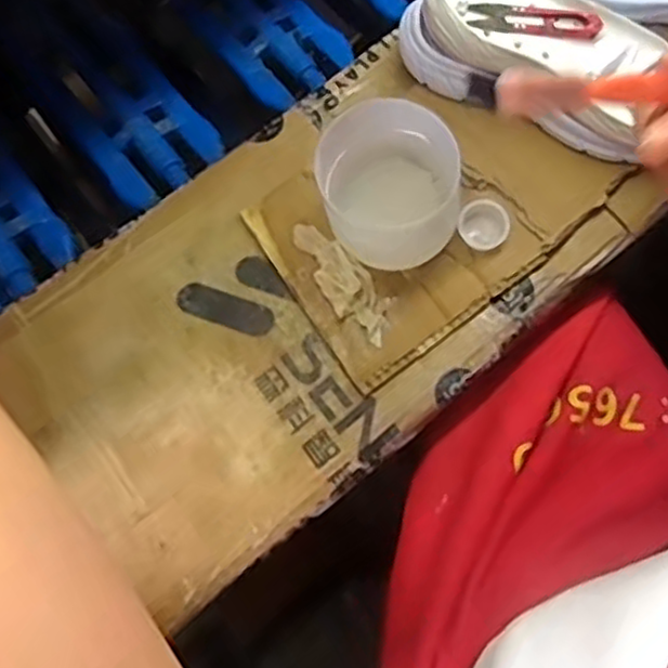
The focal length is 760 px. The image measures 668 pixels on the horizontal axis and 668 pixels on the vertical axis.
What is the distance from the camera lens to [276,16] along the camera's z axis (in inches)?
26.22

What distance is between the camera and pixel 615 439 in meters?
0.563

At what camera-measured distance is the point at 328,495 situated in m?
0.526

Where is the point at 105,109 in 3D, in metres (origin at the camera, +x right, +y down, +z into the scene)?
(-0.199, -0.198, 0.667)

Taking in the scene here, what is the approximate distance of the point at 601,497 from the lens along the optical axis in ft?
1.811

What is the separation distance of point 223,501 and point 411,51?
34.2cm

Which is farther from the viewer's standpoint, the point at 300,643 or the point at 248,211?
the point at 300,643

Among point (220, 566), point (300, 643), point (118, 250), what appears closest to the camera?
point (220, 566)

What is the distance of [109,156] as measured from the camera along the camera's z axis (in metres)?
0.659

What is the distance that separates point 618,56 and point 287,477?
1.246 ft

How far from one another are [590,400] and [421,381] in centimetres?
13.2

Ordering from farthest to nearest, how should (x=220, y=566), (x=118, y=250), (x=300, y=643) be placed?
(x=300, y=643)
(x=118, y=250)
(x=220, y=566)

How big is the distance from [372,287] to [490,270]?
0.086 meters

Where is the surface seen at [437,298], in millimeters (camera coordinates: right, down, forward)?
(74, -26, 537)

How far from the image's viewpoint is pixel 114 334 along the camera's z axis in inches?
22.17

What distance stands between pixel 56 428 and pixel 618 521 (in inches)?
15.33

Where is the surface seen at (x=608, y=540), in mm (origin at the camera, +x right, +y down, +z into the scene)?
(194, 142, 546)

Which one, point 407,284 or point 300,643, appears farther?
point 300,643

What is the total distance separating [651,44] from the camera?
0.519 m

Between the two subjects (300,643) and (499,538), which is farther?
(300,643)

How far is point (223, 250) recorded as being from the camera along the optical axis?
573 millimetres

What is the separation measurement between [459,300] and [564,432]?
4.95 inches

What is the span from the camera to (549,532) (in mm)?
546
